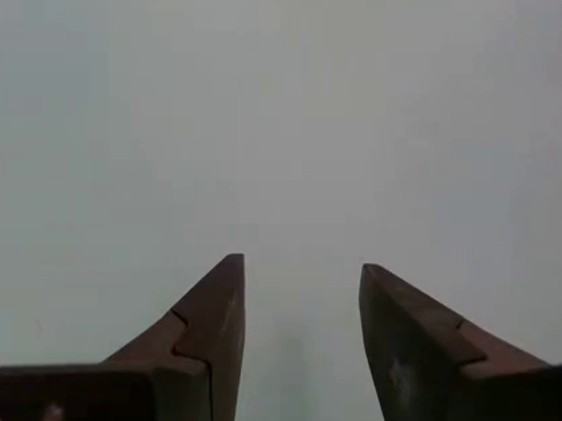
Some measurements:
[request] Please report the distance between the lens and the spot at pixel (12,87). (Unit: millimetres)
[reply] 176mm
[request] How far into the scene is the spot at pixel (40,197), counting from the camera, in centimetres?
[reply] 15.7cm
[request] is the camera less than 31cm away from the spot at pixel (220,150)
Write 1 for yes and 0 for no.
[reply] 1
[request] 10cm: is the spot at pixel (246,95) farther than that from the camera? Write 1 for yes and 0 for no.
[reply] 1
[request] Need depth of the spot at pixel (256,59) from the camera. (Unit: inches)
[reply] 7.5in
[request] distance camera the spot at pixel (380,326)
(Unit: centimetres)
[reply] 8.8cm
